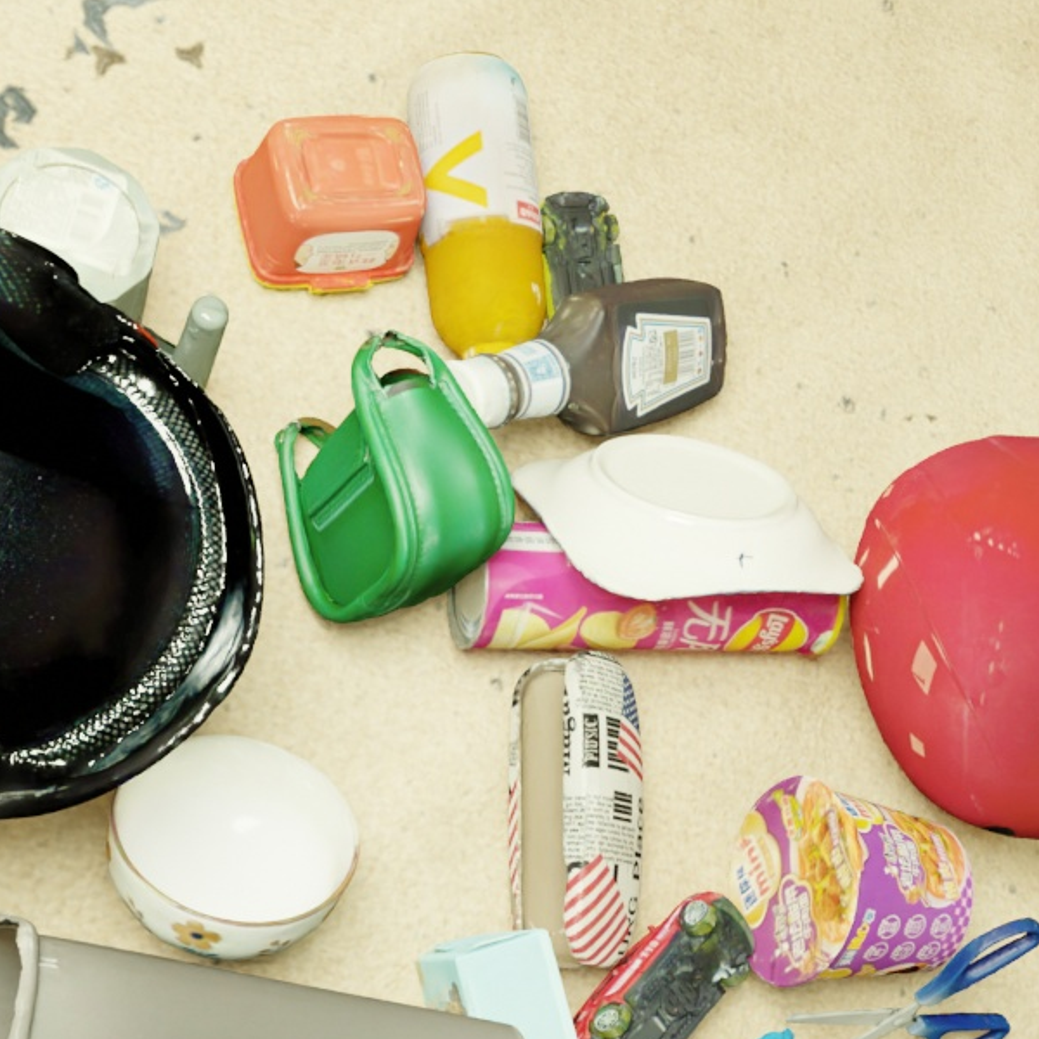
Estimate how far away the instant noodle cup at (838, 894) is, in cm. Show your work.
Endpoints: (734, 882), (972, 882)
True size ≈ 12.9 cm
Apparent size = 972 - 734 = 238 px
Focal length ≈ 1590 px
Distance = focal length * true size / apparent size = 1590 * 12.9 / 238 = 86.2 cm
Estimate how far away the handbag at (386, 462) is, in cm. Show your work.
Endpoints: (360, 347), (467, 575)
True size ≈ 12.5 cm
Apparent size = sqrt((467 - 360)^2 + (575 - 347)^2) = 252 px
Distance = focal length * true size / apparent size = 1590 * 12.5 / 252 = 78.9 cm
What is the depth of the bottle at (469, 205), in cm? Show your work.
Endpoints: (461, 53), (495, 353)
True size ≈ 16.6 cm
Apparent size = sqrt((495 - 461)^2 + (353 - 53)^2) = 302 px
Distance = focal length * true size / apparent size = 1590 * 16.6 / 302 = 87.4 cm
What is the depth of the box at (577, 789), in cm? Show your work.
Endpoints: (577, 653), (575, 967)
True size ≈ 16.2 cm
Apparent size = sqrt((577 - 575)^2 + (967 - 653)^2) = 314 px
Distance = focal length * true size / apparent size = 1590 * 16.2 / 314 = 82.0 cm
